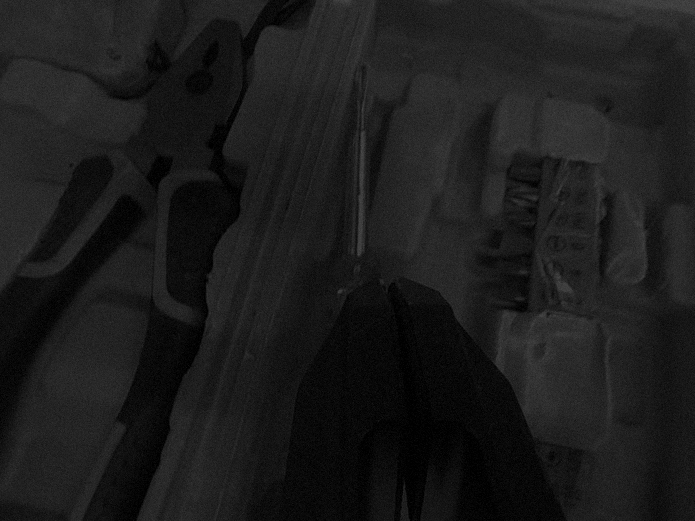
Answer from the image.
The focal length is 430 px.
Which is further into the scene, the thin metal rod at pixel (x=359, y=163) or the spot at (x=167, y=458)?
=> thin metal rod at pixel (x=359, y=163)
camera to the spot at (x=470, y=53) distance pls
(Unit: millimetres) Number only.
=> 146
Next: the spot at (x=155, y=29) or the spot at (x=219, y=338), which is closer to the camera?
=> spot at (x=219, y=338)
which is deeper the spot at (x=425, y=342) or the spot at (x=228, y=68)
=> spot at (x=228, y=68)
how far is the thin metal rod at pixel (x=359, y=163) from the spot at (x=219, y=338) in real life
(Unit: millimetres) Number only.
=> 61
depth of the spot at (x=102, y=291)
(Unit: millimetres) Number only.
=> 116
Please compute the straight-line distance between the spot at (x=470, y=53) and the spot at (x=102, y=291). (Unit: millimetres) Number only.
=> 138
